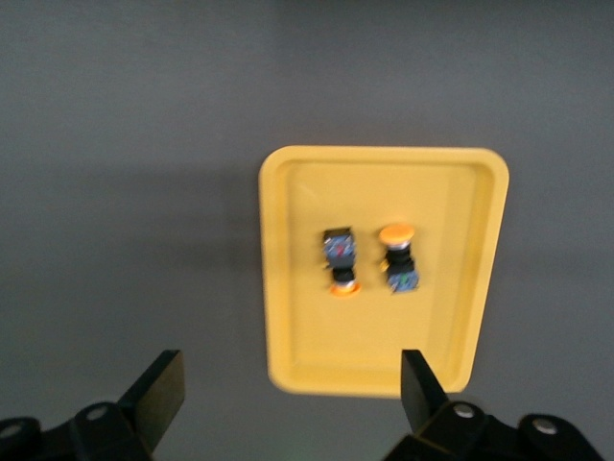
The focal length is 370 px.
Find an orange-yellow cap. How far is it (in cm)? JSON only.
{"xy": [397, 234], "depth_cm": 42.7}
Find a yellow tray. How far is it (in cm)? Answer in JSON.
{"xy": [331, 345], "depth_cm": 51.3}
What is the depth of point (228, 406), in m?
0.567
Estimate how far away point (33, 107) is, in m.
0.424
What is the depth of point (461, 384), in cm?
49.8
